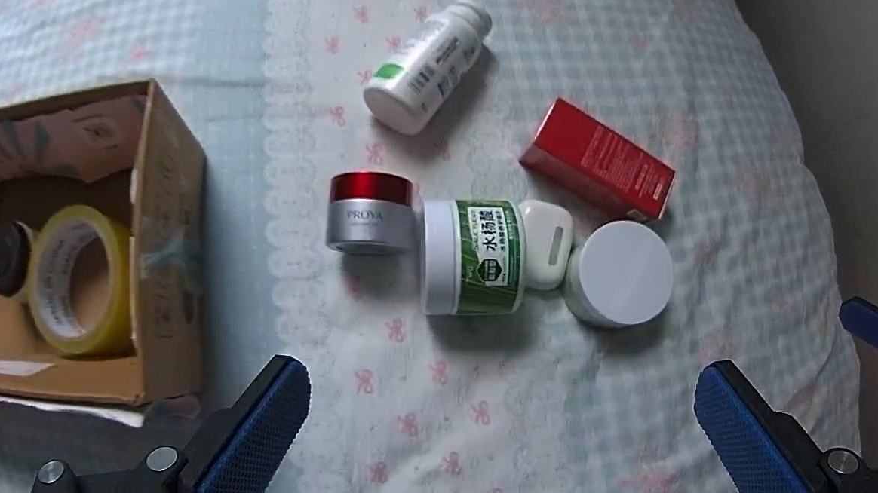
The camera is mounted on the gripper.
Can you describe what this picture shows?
Several jars, a bottle and a small carton lie on patterned bedding beside an open cardboard box, with dark blue-padded gripper fingers at the lower edges.

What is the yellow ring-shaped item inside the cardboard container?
A roll of tape

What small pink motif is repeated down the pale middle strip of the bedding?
Bows

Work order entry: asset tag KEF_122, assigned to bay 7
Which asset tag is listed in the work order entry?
The asset tag listed is KEF_122.

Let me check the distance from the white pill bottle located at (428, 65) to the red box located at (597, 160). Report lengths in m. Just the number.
0.126

